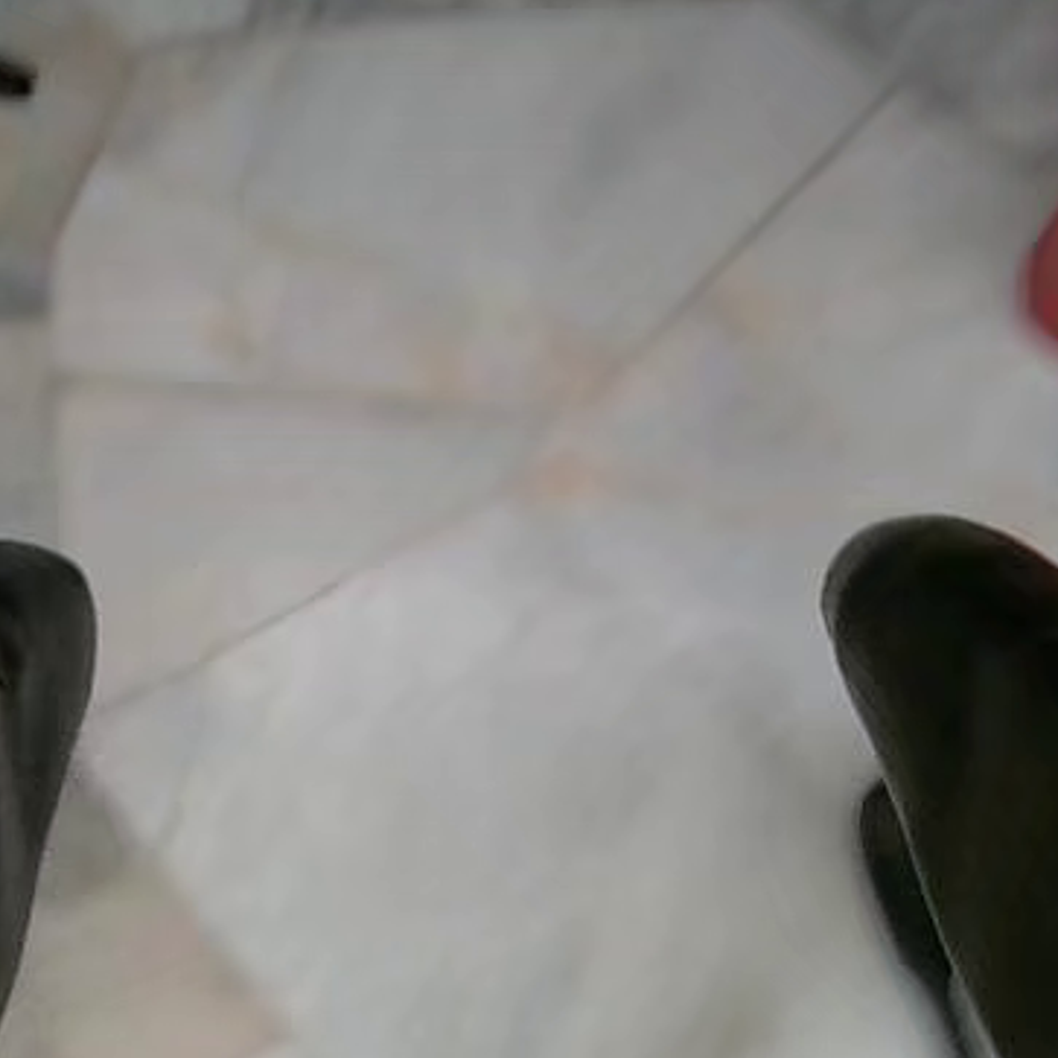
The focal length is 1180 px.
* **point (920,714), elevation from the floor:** 56.7 cm
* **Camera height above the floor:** 66.1 cm
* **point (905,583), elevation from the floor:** 56.2 cm
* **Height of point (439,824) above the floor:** 0.0 cm
